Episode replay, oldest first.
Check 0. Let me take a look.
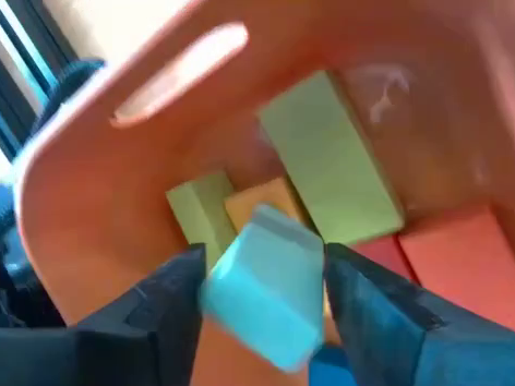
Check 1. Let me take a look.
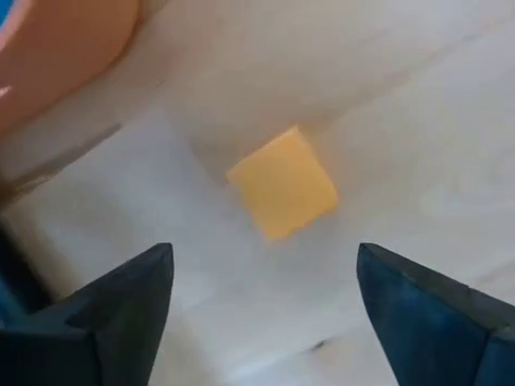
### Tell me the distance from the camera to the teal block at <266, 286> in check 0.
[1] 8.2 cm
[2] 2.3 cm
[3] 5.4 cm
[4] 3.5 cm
[1]

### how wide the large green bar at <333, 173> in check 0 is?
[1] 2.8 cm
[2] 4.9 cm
[1]

